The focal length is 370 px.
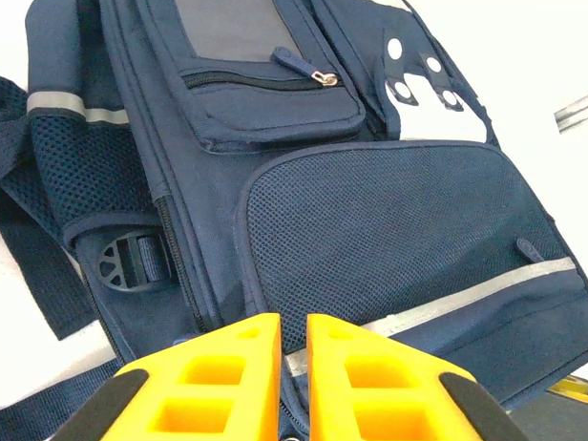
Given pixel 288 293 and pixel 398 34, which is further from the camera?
pixel 398 34

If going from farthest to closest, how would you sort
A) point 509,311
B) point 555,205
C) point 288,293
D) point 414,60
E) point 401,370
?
point 555,205
point 414,60
point 509,311
point 288,293
point 401,370

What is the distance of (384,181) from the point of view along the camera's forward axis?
21.6 cm

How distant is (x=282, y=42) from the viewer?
259 mm

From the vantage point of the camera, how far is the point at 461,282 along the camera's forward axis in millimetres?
220

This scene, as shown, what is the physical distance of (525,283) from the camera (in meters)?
0.236

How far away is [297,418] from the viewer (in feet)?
0.521

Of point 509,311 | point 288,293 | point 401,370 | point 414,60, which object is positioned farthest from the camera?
point 414,60

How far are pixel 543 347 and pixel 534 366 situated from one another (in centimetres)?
1.7

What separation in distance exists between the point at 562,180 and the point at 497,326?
1.616 feet

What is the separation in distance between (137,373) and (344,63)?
25.6 centimetres

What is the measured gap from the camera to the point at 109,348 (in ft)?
0.711

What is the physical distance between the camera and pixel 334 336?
0.256 ft

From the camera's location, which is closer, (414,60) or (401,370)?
(401,370)

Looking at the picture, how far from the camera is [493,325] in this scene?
0.215 metres

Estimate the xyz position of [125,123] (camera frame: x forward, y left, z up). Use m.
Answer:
(0.222, 0.101, 0.058)

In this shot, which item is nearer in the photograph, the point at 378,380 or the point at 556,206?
the point at 378,380

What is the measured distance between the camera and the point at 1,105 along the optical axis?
0.203 meters

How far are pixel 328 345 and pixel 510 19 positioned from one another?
55.2 centimetres

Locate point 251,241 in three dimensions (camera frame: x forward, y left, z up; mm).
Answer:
(168, 19, -10)

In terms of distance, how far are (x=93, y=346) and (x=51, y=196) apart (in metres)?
0.090

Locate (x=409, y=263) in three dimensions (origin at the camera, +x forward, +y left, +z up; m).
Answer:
(0.206, -0.064, -0.024)

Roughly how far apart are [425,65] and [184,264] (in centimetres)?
25.5
